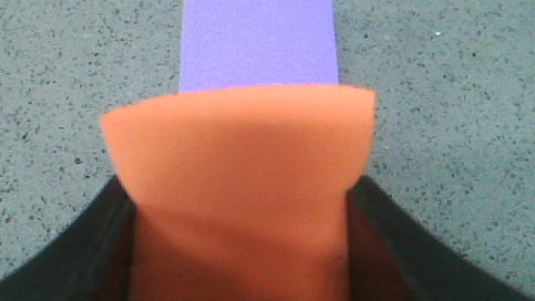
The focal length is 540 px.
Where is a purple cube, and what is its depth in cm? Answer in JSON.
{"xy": [260, 29], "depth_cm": 21.4}
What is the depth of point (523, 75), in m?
0.278
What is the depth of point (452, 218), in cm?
24.3
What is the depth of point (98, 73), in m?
0.269
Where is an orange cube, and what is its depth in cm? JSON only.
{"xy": [237, 213], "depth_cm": 10.4}
